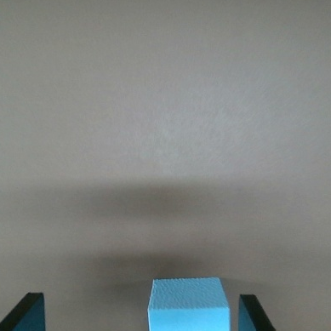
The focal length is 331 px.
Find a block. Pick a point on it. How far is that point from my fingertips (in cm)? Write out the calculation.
Where the fingertips would meet: at (142, 301), depth ≈ 16.4 cm
Block: at (188, 326), depth ≈ 23.7 cm
Ahead = object depth - fingertip depth = 23.7 - 16.4 = 7.3 cm
Right of the fingertips ≈ 2.8 cm
Down from the fingertips ≈ 4.6 cm
Total distance = √(ahead² + right² + down²) = √(7.3² + 2.8² + 4.6²) = 9.1 cm
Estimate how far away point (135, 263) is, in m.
0.300
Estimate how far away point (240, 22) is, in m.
0.279
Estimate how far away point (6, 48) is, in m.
0.288
